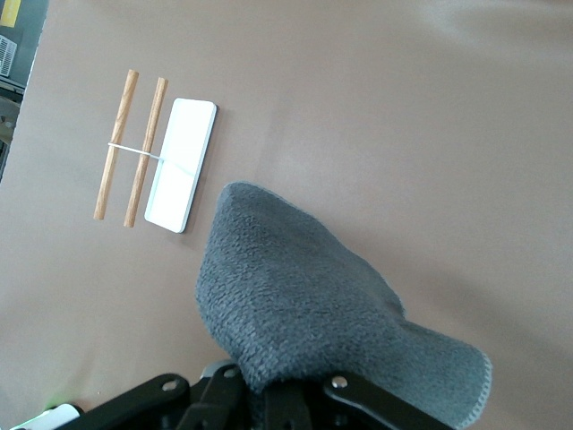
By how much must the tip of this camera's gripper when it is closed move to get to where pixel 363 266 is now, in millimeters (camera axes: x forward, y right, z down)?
(14, 49, -34)

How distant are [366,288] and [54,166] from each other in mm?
952

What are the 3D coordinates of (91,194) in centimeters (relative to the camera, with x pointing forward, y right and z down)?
(76.7, -43.9, -4.8)

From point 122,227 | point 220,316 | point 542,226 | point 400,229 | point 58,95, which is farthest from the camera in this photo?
point 58,95

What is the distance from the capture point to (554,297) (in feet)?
1.16

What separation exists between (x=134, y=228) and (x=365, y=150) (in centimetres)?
47.8

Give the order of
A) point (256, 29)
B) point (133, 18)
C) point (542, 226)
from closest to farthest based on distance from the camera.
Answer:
point (542, 226) < point (256, 29) < point (133, 18)

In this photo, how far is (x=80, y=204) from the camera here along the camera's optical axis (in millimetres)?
788

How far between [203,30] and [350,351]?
2.239 ft

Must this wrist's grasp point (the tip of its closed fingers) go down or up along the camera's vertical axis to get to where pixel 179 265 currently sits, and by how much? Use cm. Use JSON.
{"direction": "down", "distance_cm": 2.8}

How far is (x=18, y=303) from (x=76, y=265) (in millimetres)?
270

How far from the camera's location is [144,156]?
21.43 inches

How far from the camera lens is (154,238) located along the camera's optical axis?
0.66 m

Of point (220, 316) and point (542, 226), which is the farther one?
point (542, 226)

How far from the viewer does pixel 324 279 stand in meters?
0.14

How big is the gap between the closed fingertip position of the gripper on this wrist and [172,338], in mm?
508

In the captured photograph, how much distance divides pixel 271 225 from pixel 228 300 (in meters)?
0.04

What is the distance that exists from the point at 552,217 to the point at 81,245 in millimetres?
852

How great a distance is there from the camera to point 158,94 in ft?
1.78

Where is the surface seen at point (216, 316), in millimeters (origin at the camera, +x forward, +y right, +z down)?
(126, -26, 36)

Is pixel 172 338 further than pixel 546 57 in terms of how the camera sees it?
Yes

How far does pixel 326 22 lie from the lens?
51.9 centimetres

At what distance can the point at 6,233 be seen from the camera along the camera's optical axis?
951 mm

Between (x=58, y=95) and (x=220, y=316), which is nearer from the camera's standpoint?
(x=220, y=316)

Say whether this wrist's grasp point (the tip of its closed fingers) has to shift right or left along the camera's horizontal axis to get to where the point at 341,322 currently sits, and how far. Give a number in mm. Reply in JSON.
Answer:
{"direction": "right", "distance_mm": 30}

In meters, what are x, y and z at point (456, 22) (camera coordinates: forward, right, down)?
(0.428, 0.209, -0.242)

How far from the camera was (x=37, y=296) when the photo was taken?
841 millimetres
